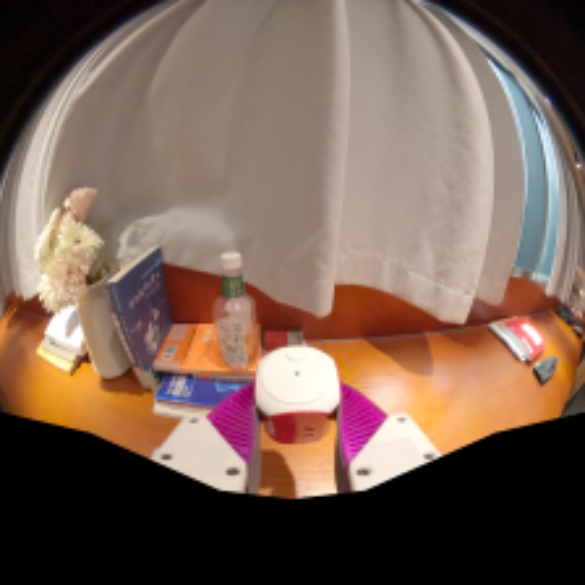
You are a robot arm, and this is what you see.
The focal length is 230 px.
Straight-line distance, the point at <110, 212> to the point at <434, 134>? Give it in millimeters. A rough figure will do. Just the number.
693
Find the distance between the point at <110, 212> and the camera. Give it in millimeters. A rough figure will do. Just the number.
373
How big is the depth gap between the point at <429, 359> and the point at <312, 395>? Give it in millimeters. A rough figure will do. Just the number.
365
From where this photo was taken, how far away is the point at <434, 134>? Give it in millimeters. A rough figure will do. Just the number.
271
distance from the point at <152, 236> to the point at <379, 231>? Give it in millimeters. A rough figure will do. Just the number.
456
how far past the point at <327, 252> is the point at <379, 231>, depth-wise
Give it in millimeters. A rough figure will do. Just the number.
111
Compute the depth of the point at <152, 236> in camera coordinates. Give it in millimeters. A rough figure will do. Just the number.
390
